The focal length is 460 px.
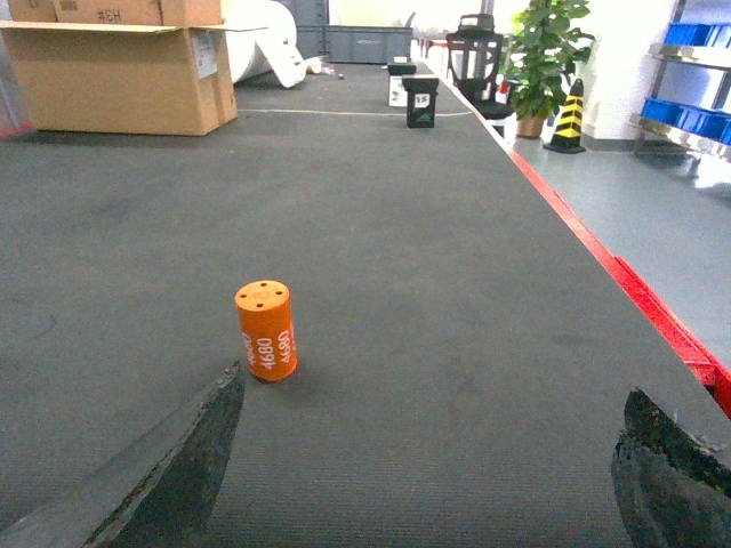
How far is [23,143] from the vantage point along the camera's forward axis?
1.081 metres

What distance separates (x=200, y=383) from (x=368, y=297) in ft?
0.678

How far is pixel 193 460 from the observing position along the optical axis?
0.079 metres

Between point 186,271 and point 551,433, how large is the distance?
1.483ft

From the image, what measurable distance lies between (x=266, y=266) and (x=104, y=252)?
0.229 meters

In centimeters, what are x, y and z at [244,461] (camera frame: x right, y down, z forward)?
(-9.6, 13.1, 33.8)

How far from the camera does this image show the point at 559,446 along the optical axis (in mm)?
356

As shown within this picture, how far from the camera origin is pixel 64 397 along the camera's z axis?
1.269ft

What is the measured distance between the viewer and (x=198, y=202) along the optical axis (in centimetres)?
78.1

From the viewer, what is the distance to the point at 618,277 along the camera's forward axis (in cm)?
58.9

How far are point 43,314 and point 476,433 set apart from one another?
0.461 m

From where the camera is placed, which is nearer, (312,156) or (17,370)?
(17,370)

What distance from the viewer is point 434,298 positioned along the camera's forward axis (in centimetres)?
53.1

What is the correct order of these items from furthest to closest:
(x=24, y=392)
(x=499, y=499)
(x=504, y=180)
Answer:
(x=504, y=180) → (x=24, y=392) → (x=499, y=499)

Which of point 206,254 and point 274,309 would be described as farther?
point 206,254

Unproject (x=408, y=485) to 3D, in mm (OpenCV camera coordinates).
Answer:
(24, 145, 329)

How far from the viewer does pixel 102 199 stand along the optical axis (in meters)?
0.787

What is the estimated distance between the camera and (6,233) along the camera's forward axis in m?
0.662

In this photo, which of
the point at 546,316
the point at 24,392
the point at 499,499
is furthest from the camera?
the point at 546,316

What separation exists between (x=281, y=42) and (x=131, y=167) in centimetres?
116.0

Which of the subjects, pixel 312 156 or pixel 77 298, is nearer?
pixel 77 298

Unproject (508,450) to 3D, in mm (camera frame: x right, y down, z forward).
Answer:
(103, 127, 352)

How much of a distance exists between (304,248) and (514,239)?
310mm
